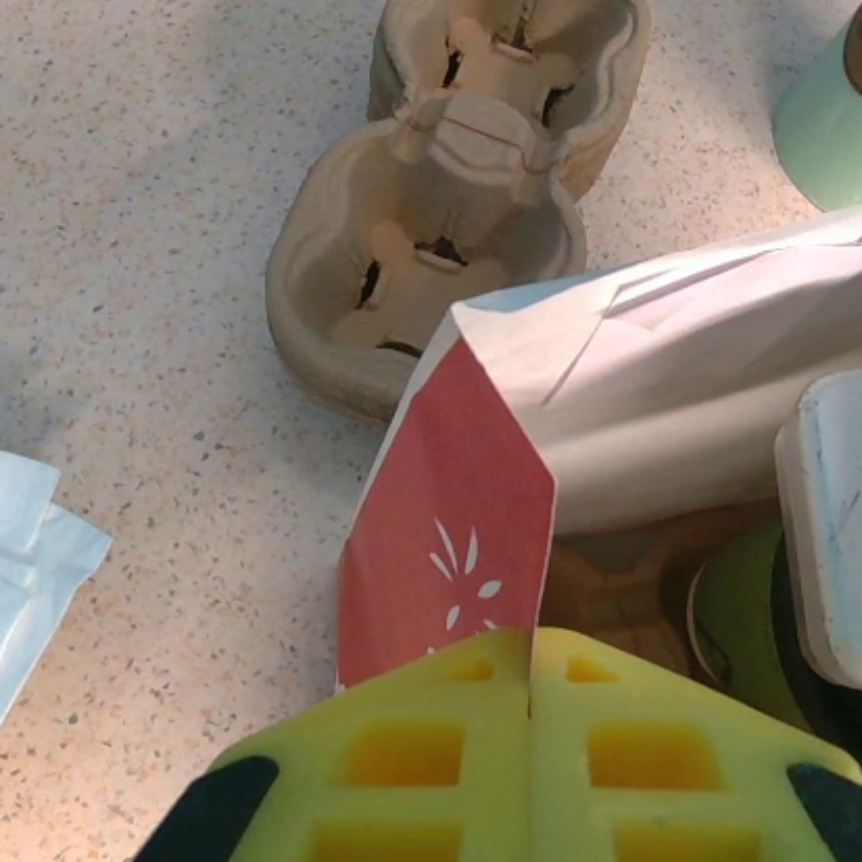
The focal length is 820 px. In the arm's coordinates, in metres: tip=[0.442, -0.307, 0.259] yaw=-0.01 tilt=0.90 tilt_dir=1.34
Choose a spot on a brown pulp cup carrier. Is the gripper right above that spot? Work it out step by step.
Brown pulp cup carrier: pixel (512, 36)
Going straight down, the gripper lands at: (365, 701)
Offset right in the image: about 0.038 m
Offset up in the image: about 0.274 m
Image right, in the arm's axes = (cos(yaw), sin(yaw)) = (cos(-0.01), sin(-0.01)) = (1.000, -0.010)
Image up, in the arm's axes = (-sin(yaw), cos(yaw)) = (0.010, 1.000)
Move = offset right * image right + offset up * image up = 0.038 * (1.000, -0.010) + 0.274 * (0.010, 1.000) = (0.041, 0.274) m
New position = tip + move = (0.442, -0.307) + (0.041, 0.274) = (0.483, -0.033) m
Length of the move = sqrt(0.041^2 + 0.274^2) = 0.277 m
Lined up (within 0.02 m)? 0.277 >= 0.02, so no
